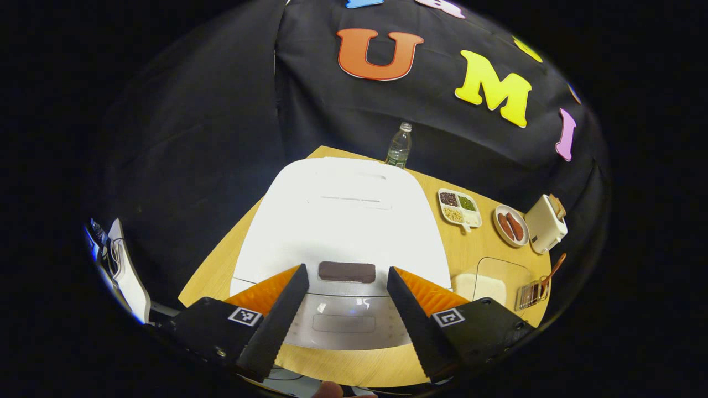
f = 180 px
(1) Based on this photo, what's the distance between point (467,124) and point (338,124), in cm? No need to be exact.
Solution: 48
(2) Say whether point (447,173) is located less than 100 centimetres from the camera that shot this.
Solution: yep
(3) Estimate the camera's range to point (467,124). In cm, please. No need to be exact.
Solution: 47
